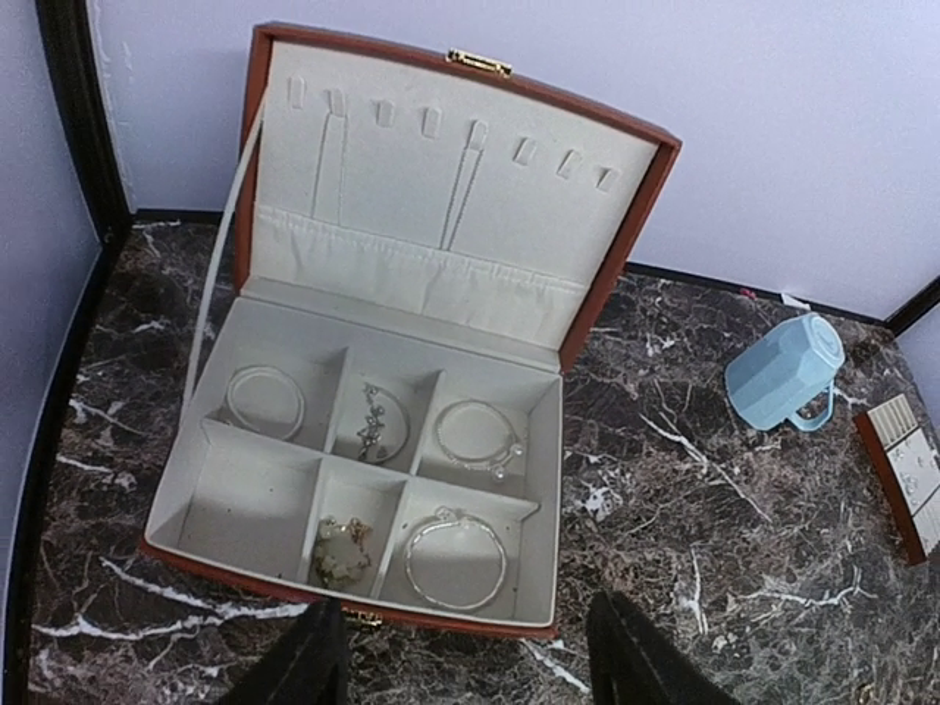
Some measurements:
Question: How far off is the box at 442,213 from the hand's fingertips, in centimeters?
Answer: 23.9 centimeters

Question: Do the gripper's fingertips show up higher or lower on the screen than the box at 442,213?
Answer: lower

